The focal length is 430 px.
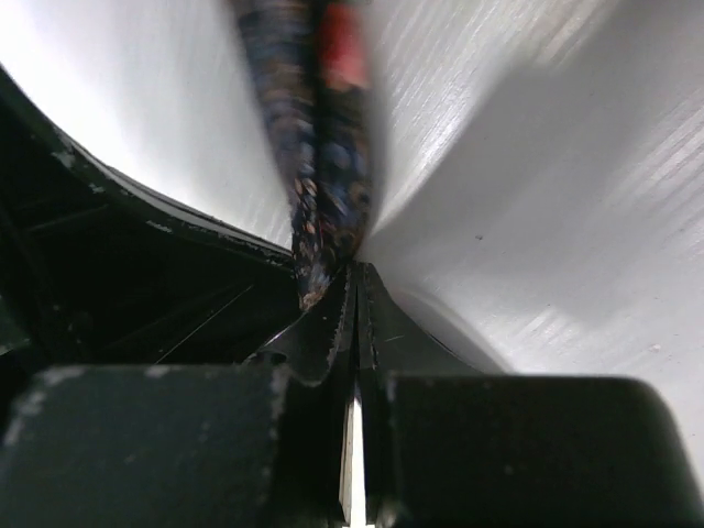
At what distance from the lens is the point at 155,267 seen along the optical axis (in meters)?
0.111

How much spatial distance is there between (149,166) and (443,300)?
146mm

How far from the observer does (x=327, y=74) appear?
14.6cm

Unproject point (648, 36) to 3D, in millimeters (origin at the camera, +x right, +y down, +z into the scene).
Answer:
(71, -57, 100)

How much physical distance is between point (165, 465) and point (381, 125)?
0.126 meters

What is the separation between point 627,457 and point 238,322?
12.4 centimetres

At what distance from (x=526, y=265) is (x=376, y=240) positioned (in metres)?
0.053

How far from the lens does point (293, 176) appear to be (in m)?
0.162

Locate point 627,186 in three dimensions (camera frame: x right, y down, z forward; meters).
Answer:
(0.075, -0.024, 0.115)

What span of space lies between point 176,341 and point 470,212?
0.324ft

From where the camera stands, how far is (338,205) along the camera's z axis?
0.523ft

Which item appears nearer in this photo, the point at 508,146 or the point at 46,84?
the point at 508,146

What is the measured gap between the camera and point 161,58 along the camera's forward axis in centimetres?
16.8

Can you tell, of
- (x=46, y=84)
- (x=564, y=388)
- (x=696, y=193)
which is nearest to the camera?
(x=564, y=388)

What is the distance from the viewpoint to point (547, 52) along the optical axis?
0.111 metres

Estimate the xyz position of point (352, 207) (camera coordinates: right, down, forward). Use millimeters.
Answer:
(-1, -24, 159)

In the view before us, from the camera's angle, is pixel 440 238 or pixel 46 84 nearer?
pixel 440 238

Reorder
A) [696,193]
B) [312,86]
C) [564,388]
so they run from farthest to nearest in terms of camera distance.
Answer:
[312,86]
[696,193]
[564,388]

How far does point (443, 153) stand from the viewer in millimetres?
134

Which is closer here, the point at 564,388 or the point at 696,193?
the point at 564,388

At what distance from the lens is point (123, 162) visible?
20.1 centimetres

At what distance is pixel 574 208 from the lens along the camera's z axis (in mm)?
123

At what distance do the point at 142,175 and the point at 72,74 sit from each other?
55mm
